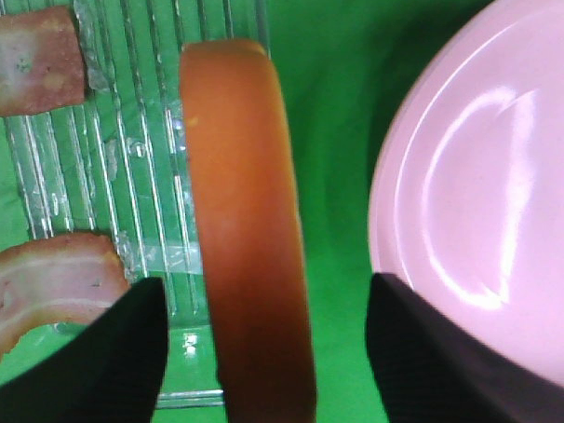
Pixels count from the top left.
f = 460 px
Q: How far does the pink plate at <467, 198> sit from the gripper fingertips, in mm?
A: 129 millimetres
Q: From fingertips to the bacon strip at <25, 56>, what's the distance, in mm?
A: 160 millimetres
